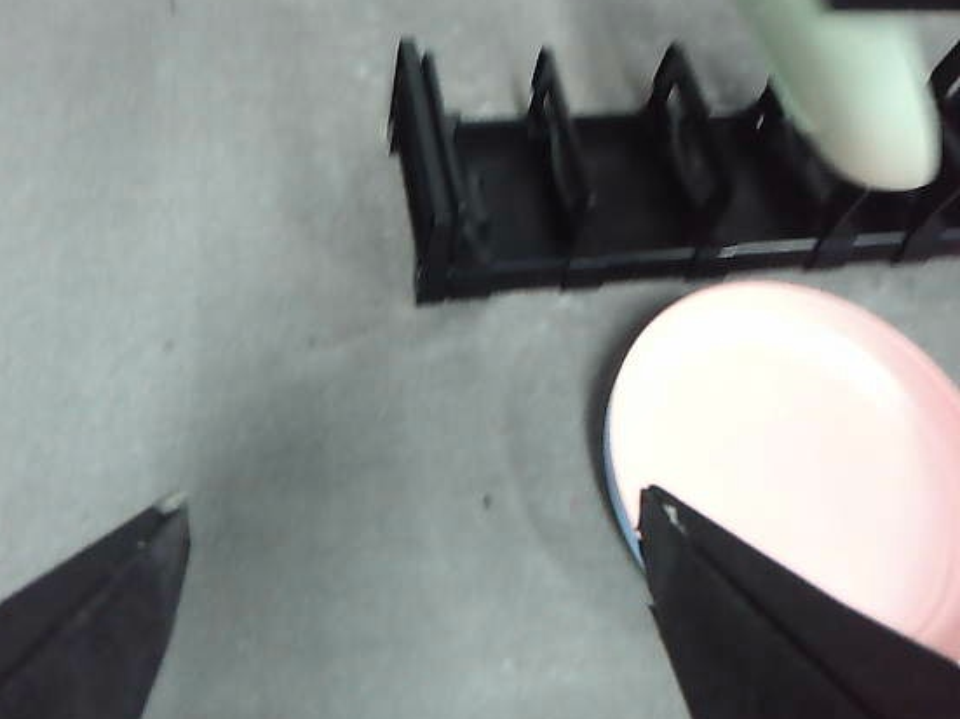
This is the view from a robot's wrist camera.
Q: If I'm looking through this camera, how far away is the rack at (629, 194) in metres? Roughly is fine.
A: About 0.47 m.
Q: Is the pink plate at (804, 430) sitting left or right of the fingertips?
A: Right.
Q: Please say if the rack at (629, 194) is on the left or right of the tool.
A: Right.
Q: would 0.1 m of forward travel leave the gripper short of the pink plate at (804, 430)
(yes/no)
A: Yes.
